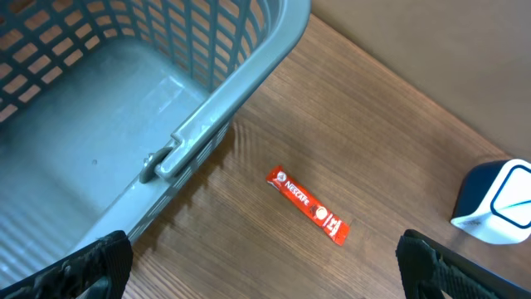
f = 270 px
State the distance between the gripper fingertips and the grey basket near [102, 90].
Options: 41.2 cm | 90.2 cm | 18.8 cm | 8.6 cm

41.2 cm

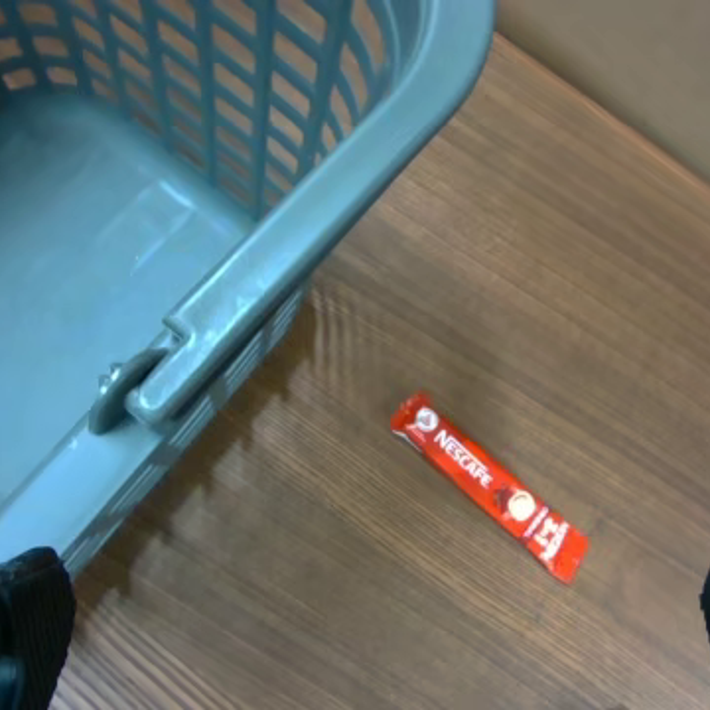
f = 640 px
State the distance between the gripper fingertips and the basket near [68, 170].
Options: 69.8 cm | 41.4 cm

41.4 cm

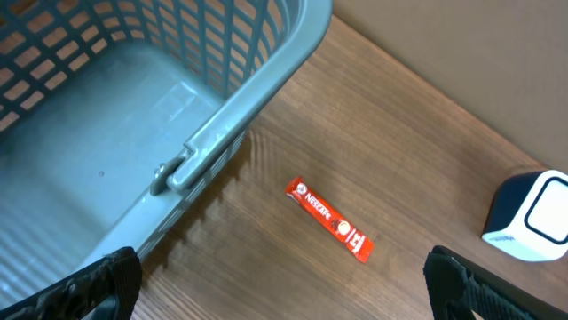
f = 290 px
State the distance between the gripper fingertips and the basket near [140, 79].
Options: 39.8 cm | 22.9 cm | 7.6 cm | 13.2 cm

39.8 cm

